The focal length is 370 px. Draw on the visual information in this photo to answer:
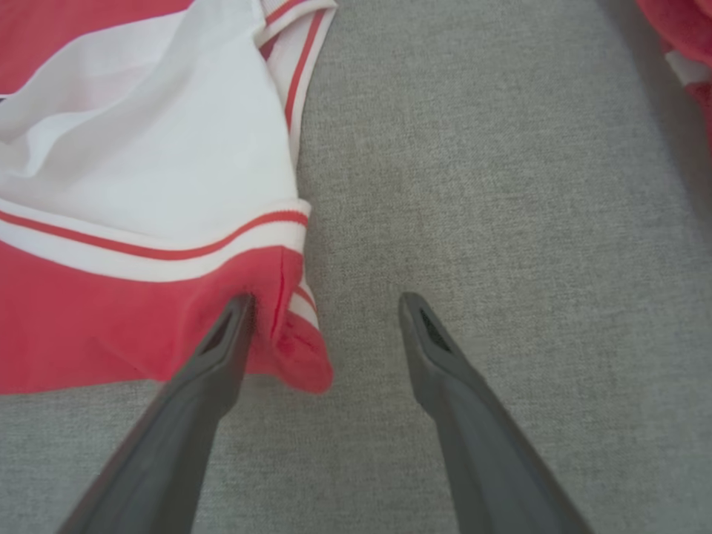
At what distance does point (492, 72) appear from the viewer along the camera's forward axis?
0.513ft

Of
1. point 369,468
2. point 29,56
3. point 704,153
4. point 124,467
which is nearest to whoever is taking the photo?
point 124,467

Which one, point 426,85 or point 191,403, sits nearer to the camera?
point 191,403

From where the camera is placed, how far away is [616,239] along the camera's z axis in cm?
13.3

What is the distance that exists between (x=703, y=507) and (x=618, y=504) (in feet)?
0.091

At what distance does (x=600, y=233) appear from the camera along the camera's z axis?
0.134 metres

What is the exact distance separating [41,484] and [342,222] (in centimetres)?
15.3

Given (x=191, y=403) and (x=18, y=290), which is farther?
(x=18, y=290)

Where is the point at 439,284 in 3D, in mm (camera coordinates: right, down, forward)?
(30, 6, 132)

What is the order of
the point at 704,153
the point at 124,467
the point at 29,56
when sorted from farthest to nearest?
the point at 29,56 > the point at 704,153 > the point at 124,467

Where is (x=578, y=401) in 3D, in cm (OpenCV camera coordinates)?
(7.4, 4.5, 12.0)

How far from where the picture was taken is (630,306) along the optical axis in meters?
0.126

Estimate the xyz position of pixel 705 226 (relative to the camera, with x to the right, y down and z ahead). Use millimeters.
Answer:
(125, -14, 132)

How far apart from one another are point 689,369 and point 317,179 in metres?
0.146

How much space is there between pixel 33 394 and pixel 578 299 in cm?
20.9

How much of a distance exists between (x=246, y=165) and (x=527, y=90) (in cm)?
11.6

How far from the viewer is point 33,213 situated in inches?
5.46

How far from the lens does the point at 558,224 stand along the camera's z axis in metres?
0.135

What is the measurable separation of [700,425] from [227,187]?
18.5 cm

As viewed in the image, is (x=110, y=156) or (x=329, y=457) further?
(x=110, y=156)

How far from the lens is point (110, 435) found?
12.5cm

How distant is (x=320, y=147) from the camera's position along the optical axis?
15.0 centimetres

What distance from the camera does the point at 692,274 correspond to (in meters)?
0.128
